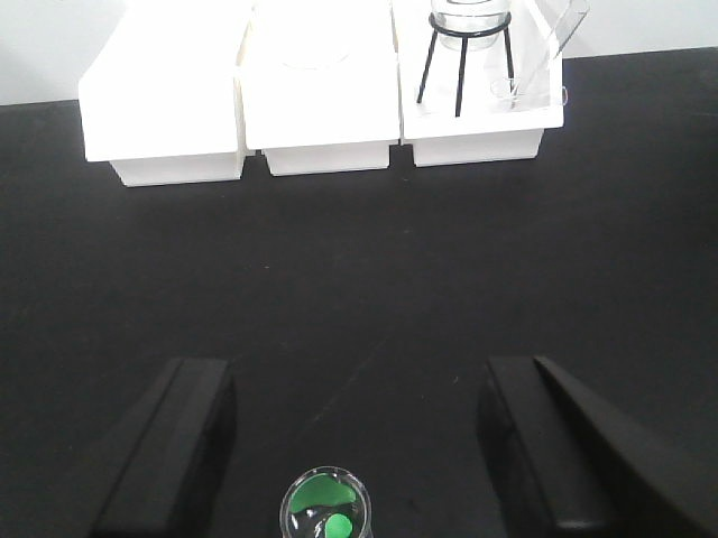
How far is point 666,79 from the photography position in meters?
0.680

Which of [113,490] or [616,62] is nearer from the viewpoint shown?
[113,490]

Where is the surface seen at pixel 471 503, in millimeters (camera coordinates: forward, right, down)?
(356, 68, 159)

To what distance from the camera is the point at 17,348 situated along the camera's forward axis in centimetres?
47.2

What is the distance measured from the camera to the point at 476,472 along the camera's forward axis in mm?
369

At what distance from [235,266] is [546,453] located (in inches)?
18.01

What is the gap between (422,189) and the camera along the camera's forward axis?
0.574 metres

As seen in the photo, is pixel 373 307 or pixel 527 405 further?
pixel 373 307

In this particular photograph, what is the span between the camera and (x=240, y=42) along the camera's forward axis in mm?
598

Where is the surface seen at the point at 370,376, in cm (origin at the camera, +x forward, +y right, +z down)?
(42.5, 0.6, 9.5)

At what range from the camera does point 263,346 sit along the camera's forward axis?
45.2cm

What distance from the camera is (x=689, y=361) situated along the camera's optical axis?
1.357 feet

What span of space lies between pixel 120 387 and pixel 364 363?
0.190 meters

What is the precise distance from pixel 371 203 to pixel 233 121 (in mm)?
159

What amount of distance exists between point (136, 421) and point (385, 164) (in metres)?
0.525

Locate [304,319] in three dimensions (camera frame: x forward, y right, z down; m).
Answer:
(0.468, -0.049, 0.057)

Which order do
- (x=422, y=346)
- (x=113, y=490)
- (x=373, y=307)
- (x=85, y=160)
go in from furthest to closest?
(x=85, y=160) > (x=373, y=307) > (x=422, y=346) > (x=113, y=490)

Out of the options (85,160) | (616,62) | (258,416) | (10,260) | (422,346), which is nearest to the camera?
(258,416)

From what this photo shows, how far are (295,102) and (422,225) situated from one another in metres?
0.182

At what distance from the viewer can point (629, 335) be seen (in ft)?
1.420

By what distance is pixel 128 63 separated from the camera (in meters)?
0.622

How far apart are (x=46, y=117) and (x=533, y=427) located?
80.8cm

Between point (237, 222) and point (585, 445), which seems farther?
point (237, 222)
